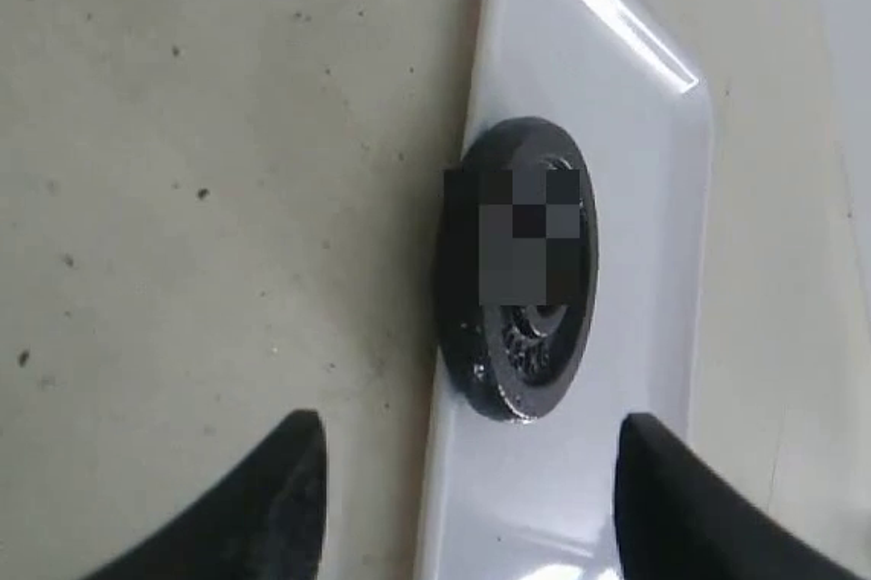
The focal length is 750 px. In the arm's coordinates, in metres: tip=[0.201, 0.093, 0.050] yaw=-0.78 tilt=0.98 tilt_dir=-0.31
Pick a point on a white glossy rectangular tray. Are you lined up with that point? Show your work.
White glossy rectangular tray: pixel (516, 554)
Spot straight below the gripper: (220, 411)
Offset right in the image ≈ 0.118 m
Offset up in the image ≈ -0.064 m
Image right, in the arm's axes = (cos(yaw), sin(yaw)) = (cos(-0.78), sin(-0.78)) = (0.711, -0.703)
Image up, in the arm's axes = (-sin(yaw), cos(yaw)) = (0.703, 0.711)
Move = offset right × image right + offset up × image up = 0.118 × (0.711, -0.703) + (-0.064) × (0.703, 0.711) = (0.039, -0.128) m
Goal = tip + move = (0.201, 0.093) + (0.039, -0.128) = (0.240, -0.035) m
Distance to move = √(0.039² + (-0.128)²) = 0.134 m
Lined up (within 0.02 m)? 0.134 ≥ 0.02, so no
